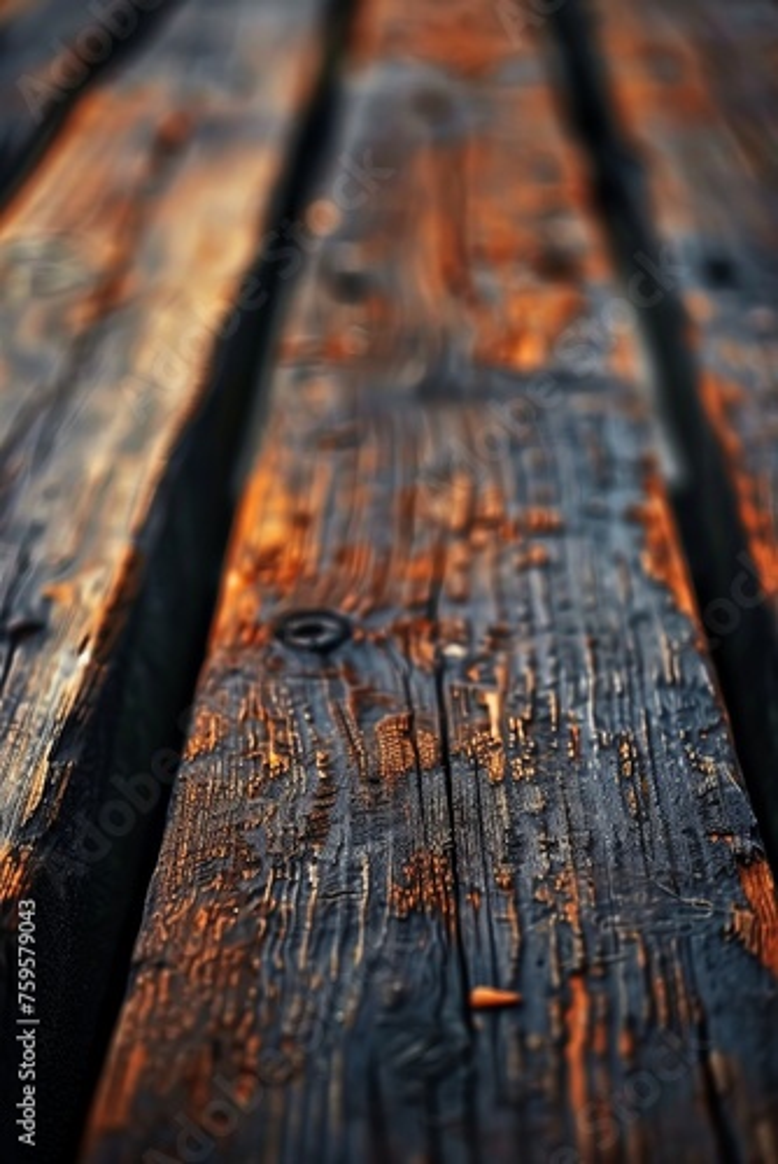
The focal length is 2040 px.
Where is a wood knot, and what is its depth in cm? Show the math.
Pixel: (313, 629)
Edges: (273, 629), (350, 632)
Apparent span = sqrt((350 - 273)**2 + (632 - 629)**2) = 77 px
Actual span ~ 1.8 cm
Depth = focal length * actual span / apparent span = 2040 * 1.8 / 77 = 47.7 cm
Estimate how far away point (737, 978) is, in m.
0.393
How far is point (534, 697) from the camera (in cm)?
45.6
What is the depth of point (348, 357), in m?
0.596
